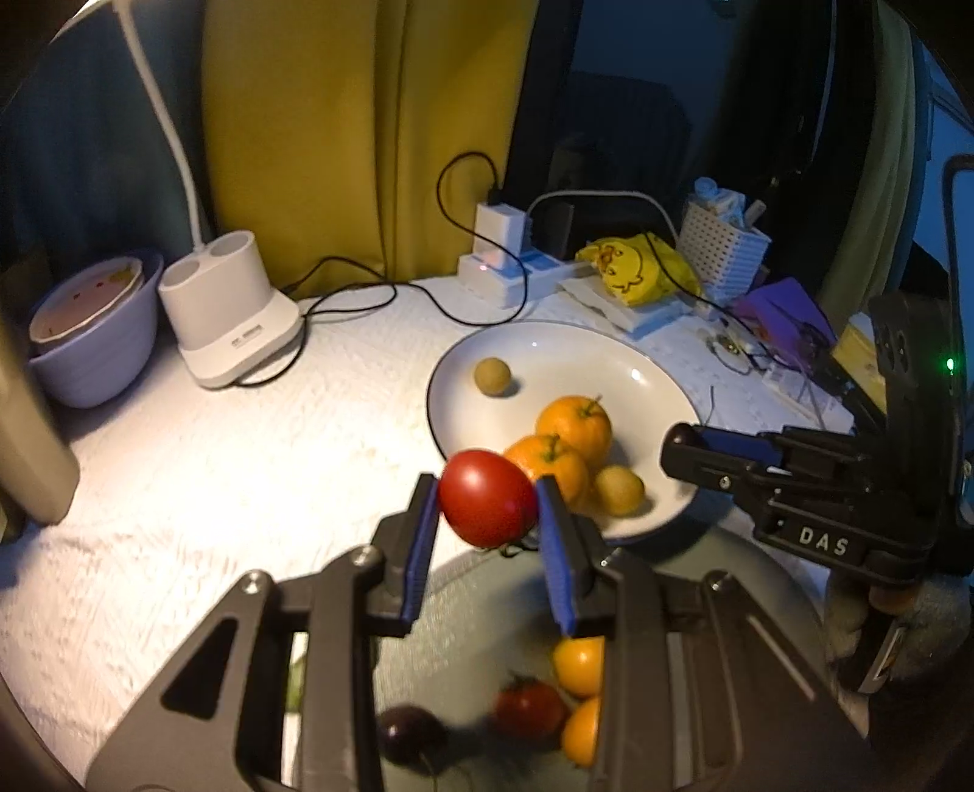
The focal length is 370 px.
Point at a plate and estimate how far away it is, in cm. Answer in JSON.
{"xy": [553, 359], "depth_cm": 27.4}
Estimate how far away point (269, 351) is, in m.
0.242
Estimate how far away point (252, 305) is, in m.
0.252
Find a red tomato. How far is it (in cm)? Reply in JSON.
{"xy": [488, 501], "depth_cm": 10.5}
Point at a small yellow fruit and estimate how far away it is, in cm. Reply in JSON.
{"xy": [620, 490], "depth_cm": 17.7}
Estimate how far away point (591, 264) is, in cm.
36.3
